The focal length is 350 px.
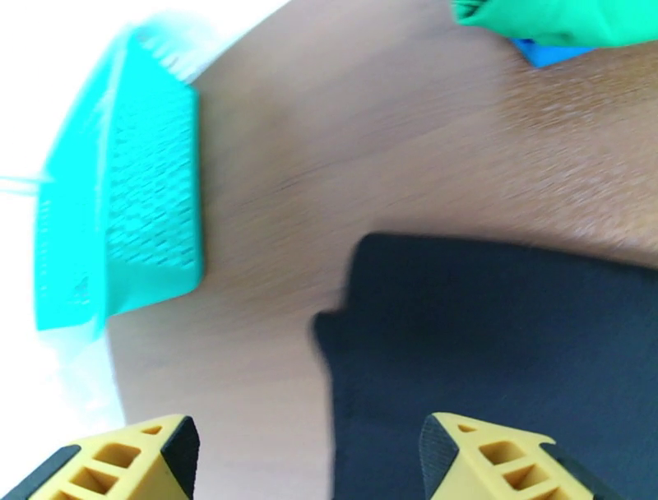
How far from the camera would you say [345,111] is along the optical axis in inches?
7.88

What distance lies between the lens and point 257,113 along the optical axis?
0.803ft

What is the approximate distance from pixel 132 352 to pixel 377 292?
1.014ft

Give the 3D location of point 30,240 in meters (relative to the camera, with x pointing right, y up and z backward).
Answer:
(-0.437, 0.027, -0.384)

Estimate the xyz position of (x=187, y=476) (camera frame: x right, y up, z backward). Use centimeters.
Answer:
(-3.6, -6.1, -7.7)

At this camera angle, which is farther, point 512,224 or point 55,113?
point 55,113

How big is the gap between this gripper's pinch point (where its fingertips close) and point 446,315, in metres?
0.095

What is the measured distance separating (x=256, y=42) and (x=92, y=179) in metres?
0.337

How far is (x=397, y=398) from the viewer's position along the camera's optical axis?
0.563 feet

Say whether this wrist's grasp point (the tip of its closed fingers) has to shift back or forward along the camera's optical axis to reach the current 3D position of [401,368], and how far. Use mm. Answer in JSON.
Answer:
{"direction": "forward", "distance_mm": 81}

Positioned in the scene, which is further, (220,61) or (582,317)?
(220,61)

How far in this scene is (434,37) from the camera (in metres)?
0.166

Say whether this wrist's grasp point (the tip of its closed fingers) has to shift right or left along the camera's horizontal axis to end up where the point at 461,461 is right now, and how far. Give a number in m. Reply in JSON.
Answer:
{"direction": "right", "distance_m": 0.031}

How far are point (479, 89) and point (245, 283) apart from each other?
0.195 meters

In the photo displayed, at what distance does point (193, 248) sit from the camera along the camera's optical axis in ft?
0.844

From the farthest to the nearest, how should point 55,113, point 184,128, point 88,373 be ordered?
point 88,373
point 55,113
point 184,128

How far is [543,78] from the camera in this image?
0.130 meters

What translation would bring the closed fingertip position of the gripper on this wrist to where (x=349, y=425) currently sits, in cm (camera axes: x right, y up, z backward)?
(1.8, -5.0, -9.7)

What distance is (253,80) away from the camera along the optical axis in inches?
9.86

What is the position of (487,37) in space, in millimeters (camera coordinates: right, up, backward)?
(99, 127, -147)

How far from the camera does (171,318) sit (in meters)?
0.296

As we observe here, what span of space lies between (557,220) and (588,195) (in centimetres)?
2.2

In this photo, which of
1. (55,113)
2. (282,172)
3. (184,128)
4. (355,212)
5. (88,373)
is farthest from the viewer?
(88,373)

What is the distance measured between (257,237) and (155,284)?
78 millimetres

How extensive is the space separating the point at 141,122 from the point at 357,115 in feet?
0.500

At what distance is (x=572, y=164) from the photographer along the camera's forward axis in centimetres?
12.4

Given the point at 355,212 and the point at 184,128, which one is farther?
the point at 184,128
